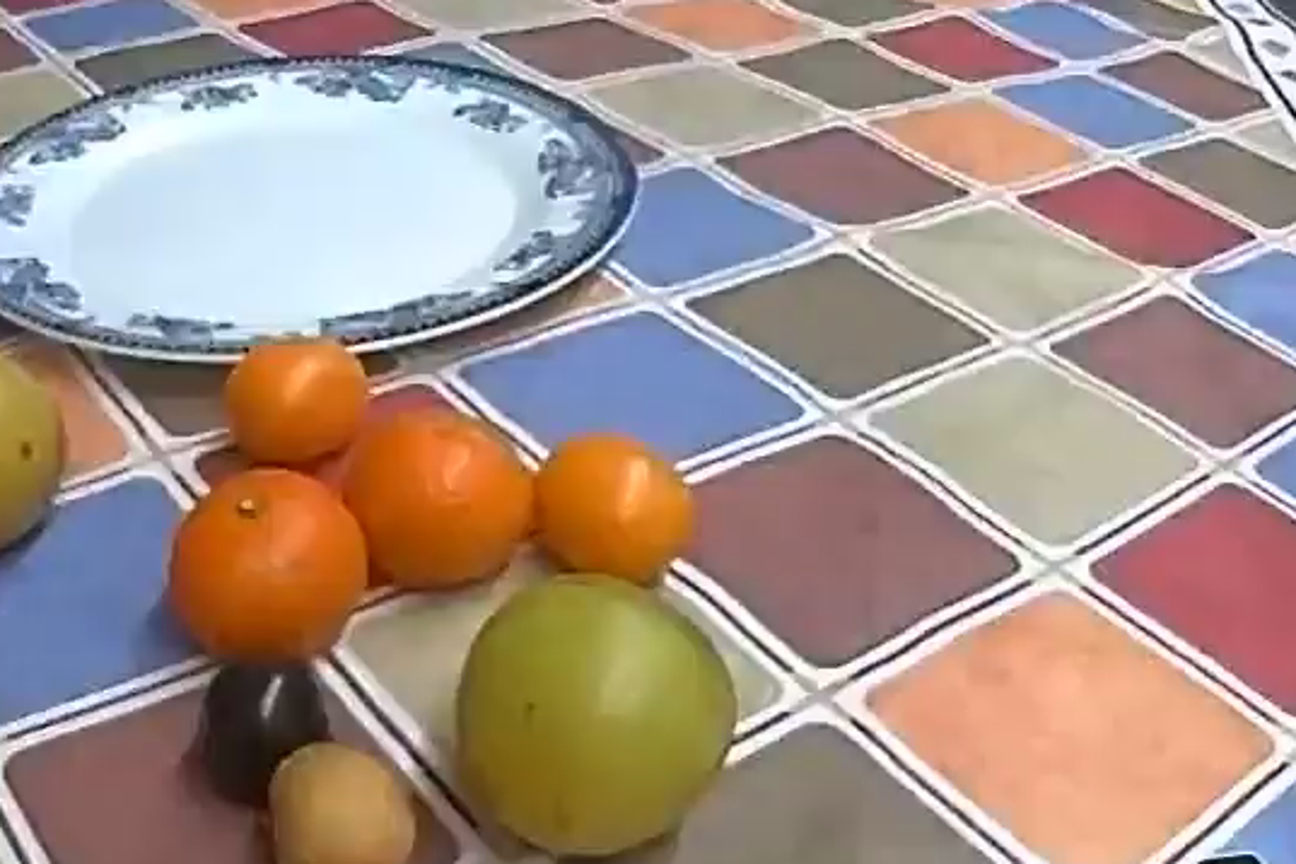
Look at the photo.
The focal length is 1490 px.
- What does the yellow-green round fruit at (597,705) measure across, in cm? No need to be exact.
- Somewhere near 5 cm.
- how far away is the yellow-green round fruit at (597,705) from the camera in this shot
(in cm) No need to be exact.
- Close to 24 cm.
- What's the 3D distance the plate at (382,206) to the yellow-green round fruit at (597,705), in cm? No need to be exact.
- I get 26 cm.
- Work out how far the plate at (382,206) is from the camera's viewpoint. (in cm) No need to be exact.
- It's roughly 47 cm from the lens.
